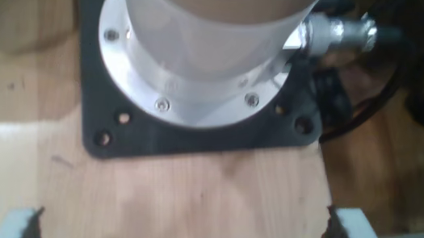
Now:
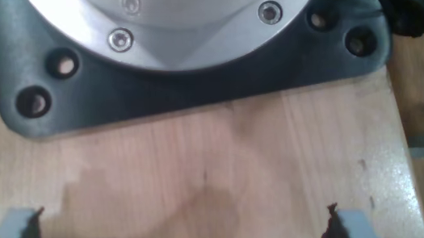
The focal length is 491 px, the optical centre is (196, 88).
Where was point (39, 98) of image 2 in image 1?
[106, 135]
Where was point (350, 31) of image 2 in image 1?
[298, 118]
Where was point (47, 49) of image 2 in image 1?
[115, 106]
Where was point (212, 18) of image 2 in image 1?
[217, 98]
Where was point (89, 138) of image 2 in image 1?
[132, 164]
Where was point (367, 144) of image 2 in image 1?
[304, 189]
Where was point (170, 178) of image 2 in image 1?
[180, 195]
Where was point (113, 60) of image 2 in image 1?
[156, 116]
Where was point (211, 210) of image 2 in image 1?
[204, 219]
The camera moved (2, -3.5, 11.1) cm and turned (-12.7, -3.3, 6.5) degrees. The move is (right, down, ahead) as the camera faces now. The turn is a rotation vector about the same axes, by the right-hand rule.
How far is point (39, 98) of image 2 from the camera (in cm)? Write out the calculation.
Match in image 1: (106, 135)
Lens distortion: small
Corrected for the turn = (106, 135) rotated by (12.7, 3.3, -6.5) degrees = (135, 34)
Shift in x = 135 - 39 = 96 px
Pixels from centre = 135 - 196 = -61 px
Depth = (focal length * move right - pixels from centre * move ahead) / shift = (491 * 2 - (-61) * 11.1) / 96 = (982 - (-677.1)) / 96 = 1659.1 / 96 = 17.3 cm
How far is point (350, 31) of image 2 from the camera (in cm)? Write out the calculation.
Match in image 1: (298, 118)
Lens distortion: small
Corrected for the turn = (298, 118) rotated by (12.7, 3.3, -6.5) degrees = (326, -6)
Shift in y = -6 - 31 = -37 px
Pixels from centre = -6 - 88 = -94 px
Depth = (focal length * move down - pixels from centre * move ahead) / shift = (491 * (-3.5) - (-94) * 11.1) / (-37) = (-1718.5 - (-1043.4)) / (-37) = -675.1 / (-37) = 18.2 cm
